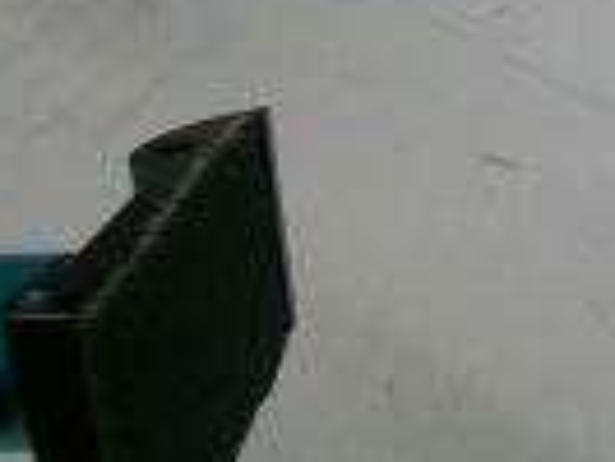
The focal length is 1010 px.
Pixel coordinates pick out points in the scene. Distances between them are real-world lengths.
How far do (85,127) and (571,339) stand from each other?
0.107 metres

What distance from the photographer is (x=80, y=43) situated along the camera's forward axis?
9.13 inches

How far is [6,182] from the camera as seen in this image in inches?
8.18

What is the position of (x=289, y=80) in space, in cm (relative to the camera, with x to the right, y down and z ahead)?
(-0.3, -3.1, 21.7)

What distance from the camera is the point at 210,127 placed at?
0.112m

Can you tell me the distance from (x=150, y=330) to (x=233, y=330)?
1.7 centimetres

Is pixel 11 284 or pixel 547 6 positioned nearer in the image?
pixel 11 284

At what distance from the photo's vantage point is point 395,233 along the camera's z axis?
0.612 feet

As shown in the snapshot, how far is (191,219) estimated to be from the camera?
97 millimetres

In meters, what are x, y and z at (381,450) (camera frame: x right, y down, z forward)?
(0.012, 0.034, 0.159)

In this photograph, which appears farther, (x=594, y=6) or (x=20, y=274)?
(x=594, y=6)

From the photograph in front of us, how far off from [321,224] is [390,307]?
2.4 cm

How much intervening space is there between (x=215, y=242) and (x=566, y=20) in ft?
0.473

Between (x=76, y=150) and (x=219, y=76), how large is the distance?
0.032 meters

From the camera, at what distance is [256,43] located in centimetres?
22.6

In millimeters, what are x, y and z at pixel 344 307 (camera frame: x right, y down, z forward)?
(7, 13, 178)

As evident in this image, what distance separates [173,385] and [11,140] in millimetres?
135

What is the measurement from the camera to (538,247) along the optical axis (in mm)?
180

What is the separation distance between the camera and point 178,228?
0.308ft

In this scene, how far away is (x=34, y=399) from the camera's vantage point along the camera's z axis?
0.081 meters
